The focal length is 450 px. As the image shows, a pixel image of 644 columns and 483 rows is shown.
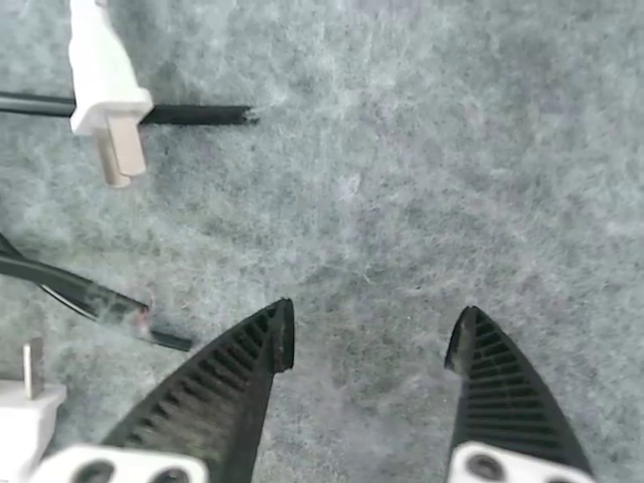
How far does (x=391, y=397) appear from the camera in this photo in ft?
0.493

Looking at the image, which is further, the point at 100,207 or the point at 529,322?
the point at 529,322

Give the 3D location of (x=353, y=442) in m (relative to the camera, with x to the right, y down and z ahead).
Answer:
(0.007, 0.065, 0.149)

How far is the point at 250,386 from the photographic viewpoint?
0.097m

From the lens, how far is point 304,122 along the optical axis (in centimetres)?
14.1

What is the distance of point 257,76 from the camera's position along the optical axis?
0.139m

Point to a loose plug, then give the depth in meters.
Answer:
(106, 85), 0.110 meters

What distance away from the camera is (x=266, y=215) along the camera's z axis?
0.140 m

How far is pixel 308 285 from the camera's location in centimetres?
14.4

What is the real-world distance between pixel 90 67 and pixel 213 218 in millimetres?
50

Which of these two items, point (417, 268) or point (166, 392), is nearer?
point (166, 392)

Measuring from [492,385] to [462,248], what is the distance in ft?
0.207

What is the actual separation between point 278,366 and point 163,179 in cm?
6.4

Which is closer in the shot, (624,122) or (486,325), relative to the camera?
(486,325)

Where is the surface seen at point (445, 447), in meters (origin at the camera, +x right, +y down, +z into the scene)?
(0.038, 0.069, 0.154)

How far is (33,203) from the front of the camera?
0.424ft

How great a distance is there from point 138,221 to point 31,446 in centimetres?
6.8

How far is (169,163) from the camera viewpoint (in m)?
0.134
